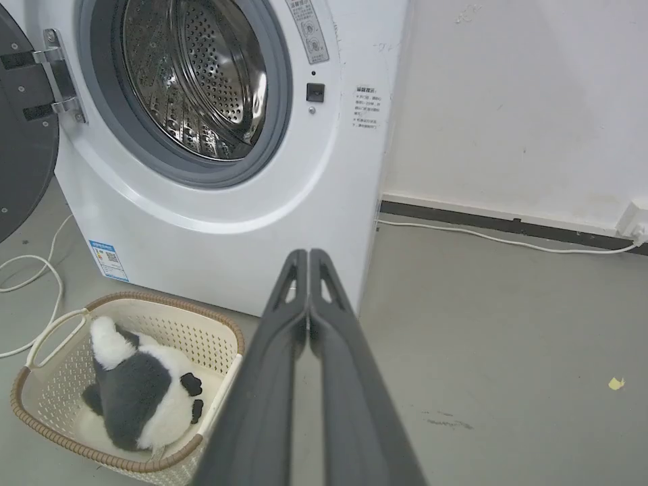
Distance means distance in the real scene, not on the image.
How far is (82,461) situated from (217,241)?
407 mm

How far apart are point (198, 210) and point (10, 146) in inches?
11.30

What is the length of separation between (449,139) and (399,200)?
0.226 meters

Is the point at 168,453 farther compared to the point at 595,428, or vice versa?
the point at 595,428

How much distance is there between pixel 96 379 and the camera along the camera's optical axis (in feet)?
1.671

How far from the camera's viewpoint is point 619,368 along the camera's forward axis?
677mm

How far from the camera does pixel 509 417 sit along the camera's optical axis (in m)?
0.594

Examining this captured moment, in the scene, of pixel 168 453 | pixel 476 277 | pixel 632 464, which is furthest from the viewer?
pixel 476 277

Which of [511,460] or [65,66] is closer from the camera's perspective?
[65,66]

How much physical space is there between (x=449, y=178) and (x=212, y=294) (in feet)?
2.373

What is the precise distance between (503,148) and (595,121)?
20.2 centimetres

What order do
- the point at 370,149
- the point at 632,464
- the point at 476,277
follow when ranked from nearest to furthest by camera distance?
the point at 370,149 < the point at 632,464 < the point at 476,277

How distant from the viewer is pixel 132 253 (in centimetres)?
67.0

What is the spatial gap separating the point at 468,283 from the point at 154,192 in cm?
74.5

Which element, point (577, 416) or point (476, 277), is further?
point (476, 277)

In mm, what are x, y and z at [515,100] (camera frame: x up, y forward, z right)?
(346, 824, 463)

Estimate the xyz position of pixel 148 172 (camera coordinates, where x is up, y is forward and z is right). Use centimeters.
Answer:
(12.3, 55.6, -30.5)

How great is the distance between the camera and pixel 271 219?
1.730ft

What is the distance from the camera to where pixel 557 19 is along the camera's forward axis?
2.339 feet

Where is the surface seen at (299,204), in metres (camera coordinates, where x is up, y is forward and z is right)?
(0.058, 0.491, -0.037)

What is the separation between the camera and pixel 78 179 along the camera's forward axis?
1.913ft

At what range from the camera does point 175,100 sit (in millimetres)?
637

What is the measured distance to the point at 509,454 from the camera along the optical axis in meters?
0.544
